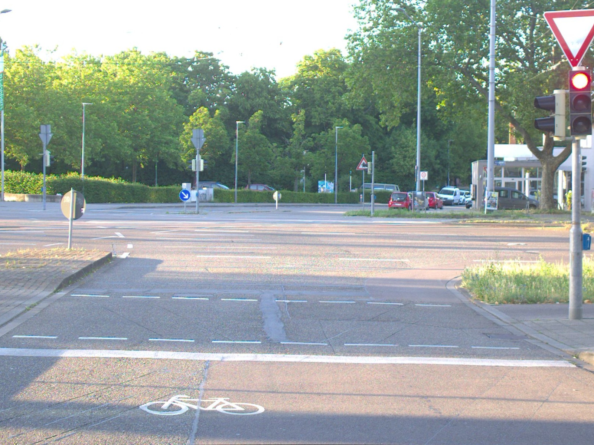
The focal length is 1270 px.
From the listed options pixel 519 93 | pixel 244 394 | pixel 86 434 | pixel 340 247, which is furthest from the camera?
pixel 519 93

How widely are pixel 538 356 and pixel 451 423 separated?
13.4 ft

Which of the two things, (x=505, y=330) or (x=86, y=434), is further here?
(x=505, y=330)

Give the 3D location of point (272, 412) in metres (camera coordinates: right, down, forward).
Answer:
(-0.17, 1.33, 8.94)

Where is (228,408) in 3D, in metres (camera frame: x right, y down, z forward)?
(-0.49, 1.31, 9.05)

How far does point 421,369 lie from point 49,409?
3726 mm

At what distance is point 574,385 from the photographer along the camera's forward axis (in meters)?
10.5

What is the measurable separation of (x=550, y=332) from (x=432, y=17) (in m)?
53.5

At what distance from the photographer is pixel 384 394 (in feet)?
32.1

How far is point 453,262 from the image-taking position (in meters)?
26.5

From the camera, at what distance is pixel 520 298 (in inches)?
724

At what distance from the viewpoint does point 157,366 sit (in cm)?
1108

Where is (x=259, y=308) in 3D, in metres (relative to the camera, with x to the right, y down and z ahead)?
(-0.49, 1.10, 16.38)

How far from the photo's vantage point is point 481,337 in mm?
14237

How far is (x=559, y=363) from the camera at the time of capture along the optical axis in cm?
1196

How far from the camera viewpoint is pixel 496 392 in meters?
10.1

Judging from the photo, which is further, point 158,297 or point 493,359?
point 158,297

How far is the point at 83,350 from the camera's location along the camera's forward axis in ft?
39.0

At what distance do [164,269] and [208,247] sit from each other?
6503 millimetres

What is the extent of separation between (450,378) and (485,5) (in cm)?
5902

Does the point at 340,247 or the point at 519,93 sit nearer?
the point at 340,247

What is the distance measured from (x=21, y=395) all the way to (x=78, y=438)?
1.77m

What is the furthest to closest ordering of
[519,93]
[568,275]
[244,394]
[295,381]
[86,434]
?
[519,93] > [568,275] > [295,381] > [244,394] > [86,434]
